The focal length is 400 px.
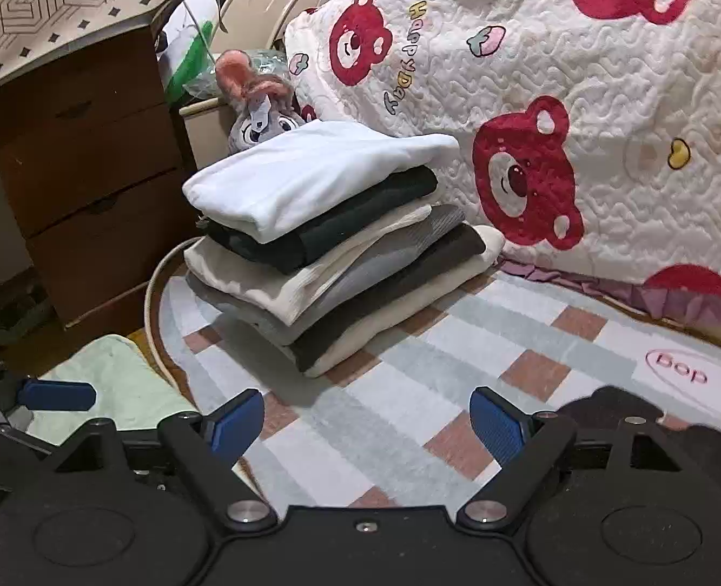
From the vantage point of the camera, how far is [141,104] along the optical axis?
596 millimetres

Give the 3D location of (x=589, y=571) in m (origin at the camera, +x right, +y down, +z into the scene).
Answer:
(0.031, 0.037, 0.038)

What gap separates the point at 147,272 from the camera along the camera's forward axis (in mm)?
715

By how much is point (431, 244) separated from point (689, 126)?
0.41m

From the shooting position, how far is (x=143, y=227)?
68.1 centimetres

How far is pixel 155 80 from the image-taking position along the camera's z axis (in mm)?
595

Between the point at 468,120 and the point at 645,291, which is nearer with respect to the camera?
the point at 645,291

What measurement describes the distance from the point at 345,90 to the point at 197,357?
67.9 cm

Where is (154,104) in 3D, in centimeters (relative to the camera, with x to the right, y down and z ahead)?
(-37.5, -34.4, 61.0)

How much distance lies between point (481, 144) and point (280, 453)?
576mm

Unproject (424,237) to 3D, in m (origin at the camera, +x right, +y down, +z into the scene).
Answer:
(0.086, -0.074, 0.539)

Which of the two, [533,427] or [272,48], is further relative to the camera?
[272,48]

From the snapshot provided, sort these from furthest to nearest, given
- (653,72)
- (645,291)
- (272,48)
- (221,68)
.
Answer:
(272,48)
(221,68)
(645,291)
(653,72)

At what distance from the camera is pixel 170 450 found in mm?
74

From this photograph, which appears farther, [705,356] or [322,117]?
[322,117]

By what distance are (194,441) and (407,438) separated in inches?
14.56

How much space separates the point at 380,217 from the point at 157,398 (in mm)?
381

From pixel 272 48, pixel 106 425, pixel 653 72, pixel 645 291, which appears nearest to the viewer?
pixel 106 425

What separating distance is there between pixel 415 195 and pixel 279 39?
40.32 inches

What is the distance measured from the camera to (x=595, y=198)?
52.1 cm

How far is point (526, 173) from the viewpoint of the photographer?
1.980ft

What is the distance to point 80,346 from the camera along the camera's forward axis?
0.66 m

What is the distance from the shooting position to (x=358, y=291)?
1.574 ft
